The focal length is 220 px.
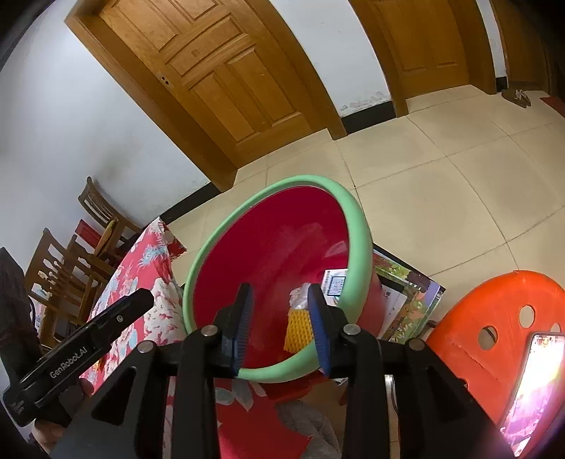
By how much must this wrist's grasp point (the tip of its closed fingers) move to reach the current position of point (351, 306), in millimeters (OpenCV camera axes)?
(52, 17, 19)

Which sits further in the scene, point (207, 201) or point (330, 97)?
point (207, 201)

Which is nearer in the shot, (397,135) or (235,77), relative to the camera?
(397,135)

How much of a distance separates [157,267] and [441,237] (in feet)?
2.71

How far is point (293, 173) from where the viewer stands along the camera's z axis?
1258 mm

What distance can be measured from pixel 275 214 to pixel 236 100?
1.28 metres

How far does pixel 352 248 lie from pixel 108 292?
0.59m

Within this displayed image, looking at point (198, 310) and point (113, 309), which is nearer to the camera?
point (113, 309)

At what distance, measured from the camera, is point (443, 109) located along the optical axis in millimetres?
895

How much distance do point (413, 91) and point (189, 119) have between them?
1584 millimetres

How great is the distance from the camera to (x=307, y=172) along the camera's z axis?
1192 millimetres

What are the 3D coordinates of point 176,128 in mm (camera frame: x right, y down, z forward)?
(-674, -684, 1171)

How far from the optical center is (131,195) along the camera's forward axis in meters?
1.58

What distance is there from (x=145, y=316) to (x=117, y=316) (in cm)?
18.0

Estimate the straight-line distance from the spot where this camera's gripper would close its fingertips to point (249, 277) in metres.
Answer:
0.25

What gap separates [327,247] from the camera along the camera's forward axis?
376 millimetres

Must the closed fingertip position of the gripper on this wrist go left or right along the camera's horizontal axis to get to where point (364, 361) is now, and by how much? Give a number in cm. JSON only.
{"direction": "right", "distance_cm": 2.6}

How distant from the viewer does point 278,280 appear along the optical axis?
1.359 feet

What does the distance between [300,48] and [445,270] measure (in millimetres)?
1169

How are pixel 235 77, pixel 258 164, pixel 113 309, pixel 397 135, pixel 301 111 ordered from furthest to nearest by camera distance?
pixel 258 164
pixel 301 111
pixel 235 77
pixel 397 135
pixel 113 309

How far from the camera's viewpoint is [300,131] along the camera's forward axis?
55.47 inches

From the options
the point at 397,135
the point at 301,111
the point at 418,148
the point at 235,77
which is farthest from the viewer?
the point at 301,111

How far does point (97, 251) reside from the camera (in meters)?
1.45

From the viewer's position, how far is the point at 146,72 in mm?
936

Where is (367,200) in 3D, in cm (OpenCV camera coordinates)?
(37.3, -14.4, 87.2)

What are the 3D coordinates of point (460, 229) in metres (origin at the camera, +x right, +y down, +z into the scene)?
(0.640, -0.016, 0.576)

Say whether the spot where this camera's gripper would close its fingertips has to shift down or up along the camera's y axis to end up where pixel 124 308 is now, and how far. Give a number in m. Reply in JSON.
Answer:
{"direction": "down", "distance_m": 0.019}
